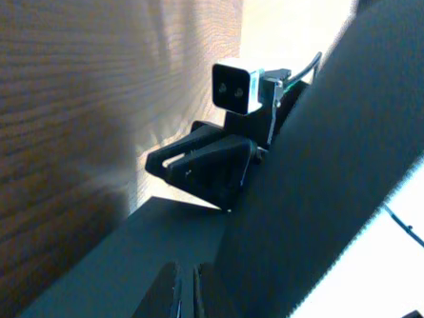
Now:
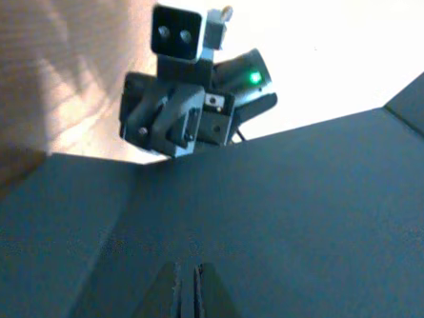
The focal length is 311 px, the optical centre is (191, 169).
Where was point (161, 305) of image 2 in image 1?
on the gripper
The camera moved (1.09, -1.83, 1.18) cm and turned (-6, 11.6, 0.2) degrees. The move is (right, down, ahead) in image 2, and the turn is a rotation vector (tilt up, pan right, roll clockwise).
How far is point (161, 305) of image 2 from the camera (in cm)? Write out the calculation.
In image 1: it moves with the camera, so can't triangulate
Estimated depth ≈ 6.6 cm
